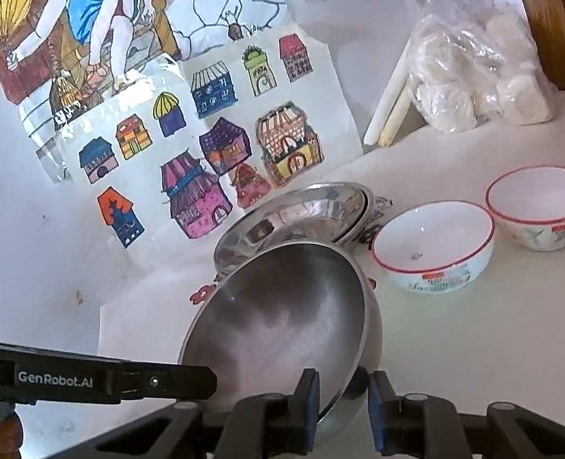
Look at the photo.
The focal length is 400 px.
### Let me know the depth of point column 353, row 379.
Close to 13.5 cm.

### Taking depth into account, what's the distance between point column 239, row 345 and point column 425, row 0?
roughly 55.9 cm

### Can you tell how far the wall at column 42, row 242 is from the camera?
About 48.4 cm from the camera.

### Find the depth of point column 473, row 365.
It's roughly 20.0 cm from the lens.

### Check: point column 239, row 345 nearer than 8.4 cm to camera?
No

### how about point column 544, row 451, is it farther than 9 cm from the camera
No

